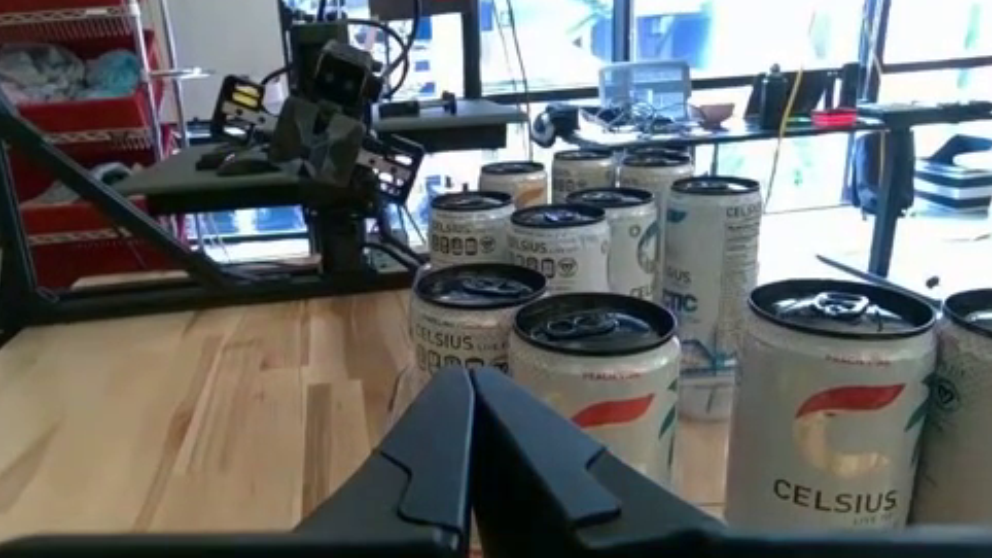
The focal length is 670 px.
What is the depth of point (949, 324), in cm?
20.6
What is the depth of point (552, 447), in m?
0.075
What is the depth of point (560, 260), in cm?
35.7
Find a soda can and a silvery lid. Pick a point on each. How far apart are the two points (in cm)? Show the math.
Soda can: at (713, 206), depth: about 40.6 cm
Silvery lid: at (844, 309), depth: about 21.7 cm
Offset in the image plane: about 6.8 cm
Depth offset = 40.6 - 21.7 = 18.9 cm
Straight-line distance = sqrt(offset in the image plane^2 + depth offset^2) = sqrt(6.8^2 + 18.9^2) = 20.1 cm
